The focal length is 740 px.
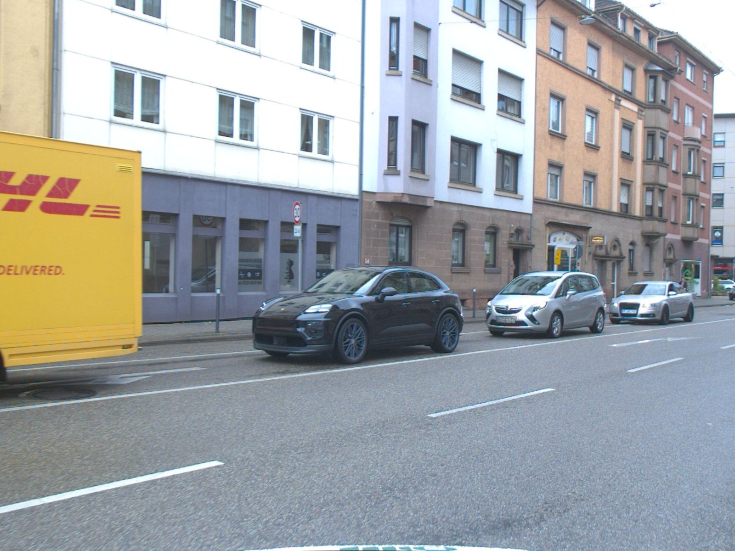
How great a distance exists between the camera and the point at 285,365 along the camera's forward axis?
1224 centimetres

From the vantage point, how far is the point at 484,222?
31310 mm

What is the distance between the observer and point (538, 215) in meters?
35.1

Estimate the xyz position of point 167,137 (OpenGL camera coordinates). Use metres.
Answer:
(-5.16, 3.38, -19.09)

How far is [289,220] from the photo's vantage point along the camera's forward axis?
2252cm

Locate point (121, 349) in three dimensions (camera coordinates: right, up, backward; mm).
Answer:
(-3035, -873, -9113)

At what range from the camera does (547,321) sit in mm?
18246

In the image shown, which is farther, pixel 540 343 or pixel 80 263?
pixel 540 343

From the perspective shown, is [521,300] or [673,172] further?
[673,172]

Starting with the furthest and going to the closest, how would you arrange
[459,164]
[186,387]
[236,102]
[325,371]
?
[459,164]
[236,102]
[325,371]
[186,387]

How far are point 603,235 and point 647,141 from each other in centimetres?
722

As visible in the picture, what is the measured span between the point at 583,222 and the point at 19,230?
112ft

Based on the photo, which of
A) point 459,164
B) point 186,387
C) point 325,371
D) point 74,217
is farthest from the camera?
point 459,164

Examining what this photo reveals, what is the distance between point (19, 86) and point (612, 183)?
33430mm

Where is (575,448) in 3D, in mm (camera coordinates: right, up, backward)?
(1933, -1532, -6921)

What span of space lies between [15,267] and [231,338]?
984 centimetres

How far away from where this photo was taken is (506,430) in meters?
7.67

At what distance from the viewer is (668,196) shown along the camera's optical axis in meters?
48.9

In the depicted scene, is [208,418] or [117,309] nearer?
[208,418]

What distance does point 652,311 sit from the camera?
81.7 ft

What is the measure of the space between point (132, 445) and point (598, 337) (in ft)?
48.0

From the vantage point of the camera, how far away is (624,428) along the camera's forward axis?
792 cm

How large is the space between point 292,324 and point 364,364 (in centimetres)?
136
